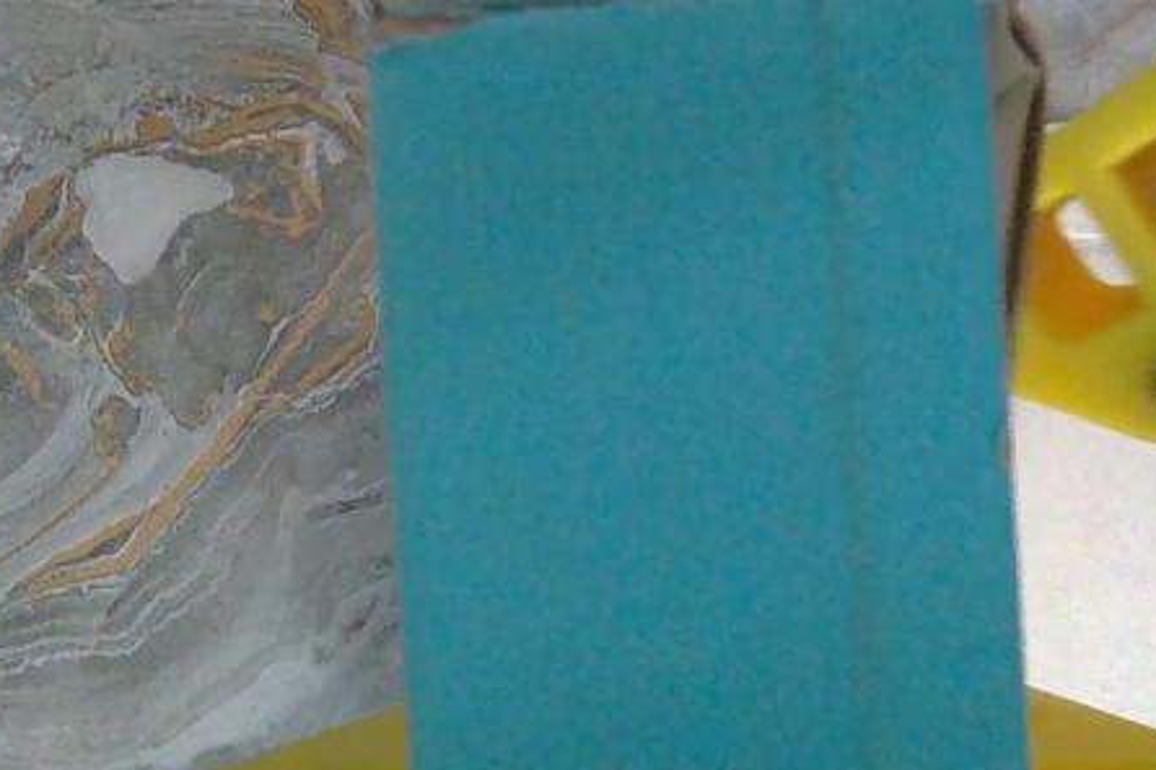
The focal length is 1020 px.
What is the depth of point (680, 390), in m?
0.040
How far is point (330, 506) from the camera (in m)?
0.161
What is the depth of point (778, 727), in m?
0.040
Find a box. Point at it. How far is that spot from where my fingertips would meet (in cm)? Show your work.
Where the fingertips would meet: at (742, 716), depth ≈ 9.3 cm
Box: at (695, 229), depth ≈ 4.0 cm
Forward = object depth − fingertip depth = 4.0 − 9.3 = -5.3 cm
Right of the fingertips ≈ -0.3 cm
Down from the fingertips ≈ -3.9 cm
Straight-line distance = √(forward² + right² + down²) = √((-5.3)² + (-0.3)² + (-3.9)²) = 6.6 cm
